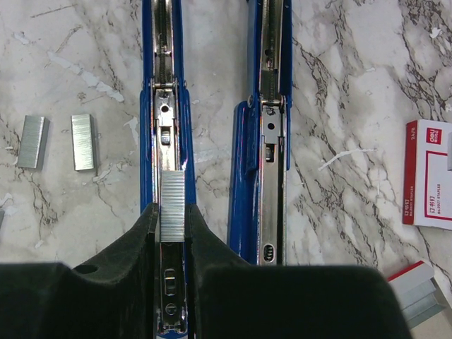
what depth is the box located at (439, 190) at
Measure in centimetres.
19.0 centimetres or so.
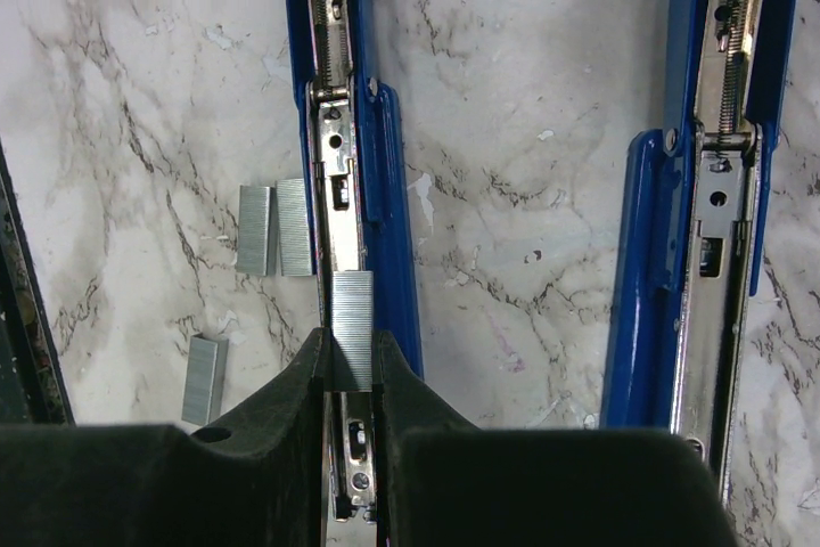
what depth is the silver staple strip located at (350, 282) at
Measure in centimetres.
14.2 centimetres or so.
